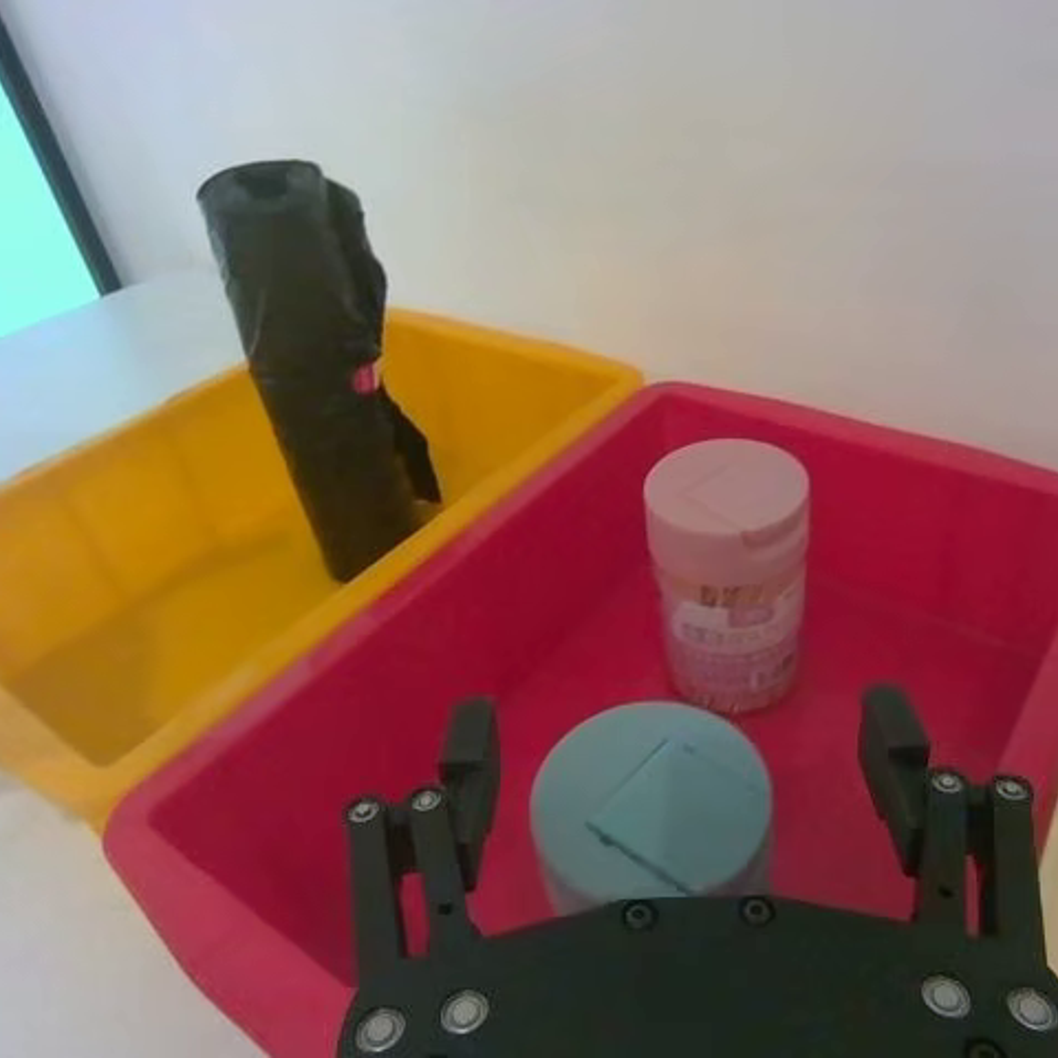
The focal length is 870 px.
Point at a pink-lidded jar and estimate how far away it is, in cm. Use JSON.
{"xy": [728, 563], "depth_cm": 24.8}
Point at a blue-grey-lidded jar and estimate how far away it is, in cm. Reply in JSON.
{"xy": [646, 805], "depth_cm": 17.3}
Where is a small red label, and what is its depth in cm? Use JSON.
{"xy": [362, 380], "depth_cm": 31.2}
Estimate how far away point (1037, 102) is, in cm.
28.4
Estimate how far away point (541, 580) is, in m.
0.300
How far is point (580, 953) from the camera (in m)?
0.107
